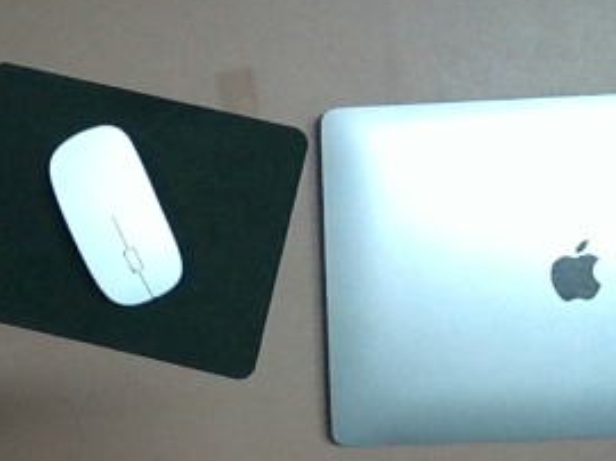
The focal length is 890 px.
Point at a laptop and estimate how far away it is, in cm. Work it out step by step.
Pixel: (557, 268)
Edge pixels: (572, 98), (584, 435)
Size in the image = sqrt((584 - 572)^2 + (435 - 98)^2) = 337 px
True size: about 20.8 cm
Depth = focal length * true size / size in the image = 890 * 20.8 / 337 = 54.9 cm
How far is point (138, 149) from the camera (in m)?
0.557
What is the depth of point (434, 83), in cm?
54.1
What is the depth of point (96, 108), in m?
0.556
